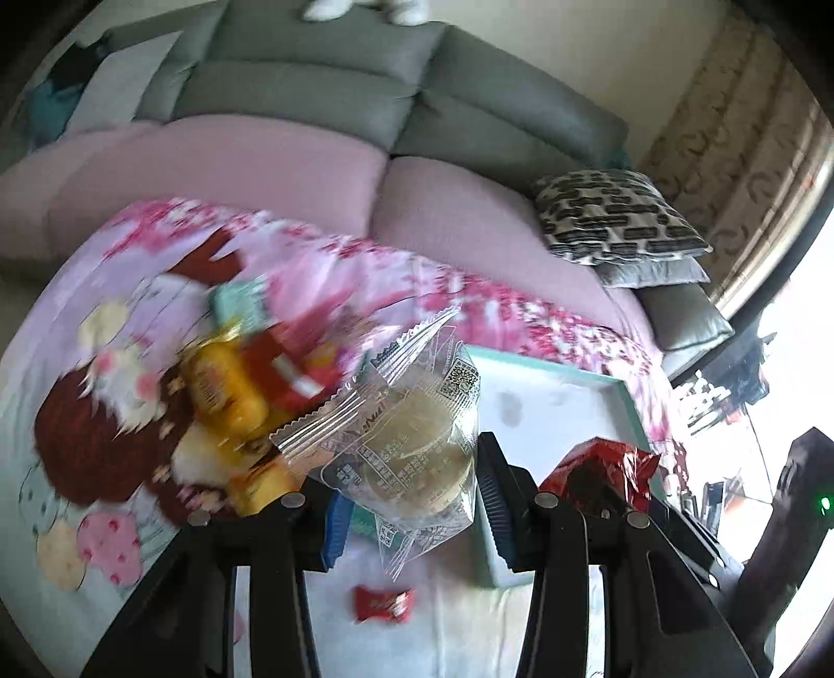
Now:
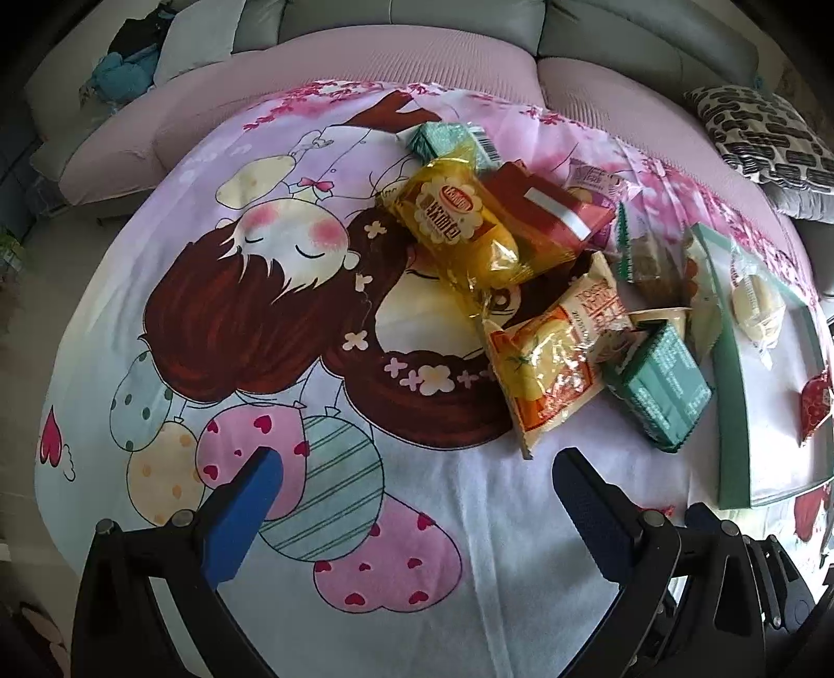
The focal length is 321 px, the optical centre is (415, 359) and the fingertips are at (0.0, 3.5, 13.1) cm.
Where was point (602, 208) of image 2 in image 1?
[333, 367]
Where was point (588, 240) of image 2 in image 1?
[315, 398]
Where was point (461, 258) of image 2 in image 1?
[218, 421]
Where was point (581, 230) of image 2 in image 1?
[309, 391]
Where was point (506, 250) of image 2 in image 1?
[241, 419]
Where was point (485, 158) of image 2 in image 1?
[255, 323]
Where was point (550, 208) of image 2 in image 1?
[284, 377]
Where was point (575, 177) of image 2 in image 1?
[331, 330]
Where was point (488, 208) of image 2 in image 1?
[236, 382]
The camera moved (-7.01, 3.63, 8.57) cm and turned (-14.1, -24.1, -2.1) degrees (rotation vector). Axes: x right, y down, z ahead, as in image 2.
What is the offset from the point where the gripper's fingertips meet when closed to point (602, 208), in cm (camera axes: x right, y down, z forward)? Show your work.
In image 1: (333, 367)
Lens distortion: too large to triangulate
Depth by eye ~ 14.9 cm
Right of the camera ~ 10.9 cm
Down from the camera ~ -8.8 cm
From the fingertips = (right, down, depth) - fingertips = (10.9, -8.8, 14.9) - (0.0, 3.5, 13.1) = (10.9, -12.3, 1.8) cm
Between the fingers? no
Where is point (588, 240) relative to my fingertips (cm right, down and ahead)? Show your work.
In image 1: (315, 398)
Lens distortion: too large to triangulate
Depth by eye ~ 16.3 cm
Right of the camera ~ 10.4 cm
Down from the camera ~ -7.1 cm
From the fingertips = (right, down, depth) - fingertips = (10.4, -7.1, 16.3) - (0.0, 3.5, 13.1) = (10.4, -10.6, 3.2) cm
Between the fingers? no
